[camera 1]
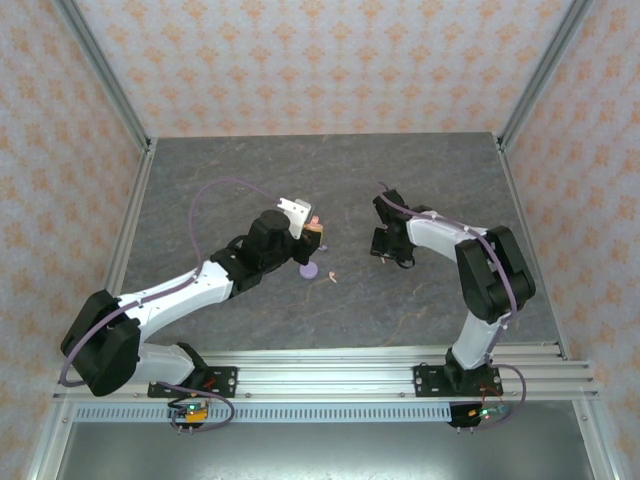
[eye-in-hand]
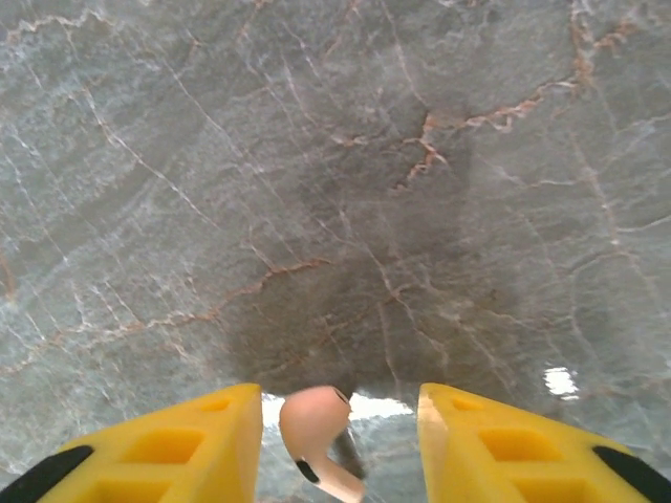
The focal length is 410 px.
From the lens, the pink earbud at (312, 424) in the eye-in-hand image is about 4 in away.
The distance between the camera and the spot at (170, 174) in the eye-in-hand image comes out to 4 in.
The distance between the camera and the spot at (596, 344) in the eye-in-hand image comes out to 3 in.
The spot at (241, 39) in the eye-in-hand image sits 3 in from the camera.
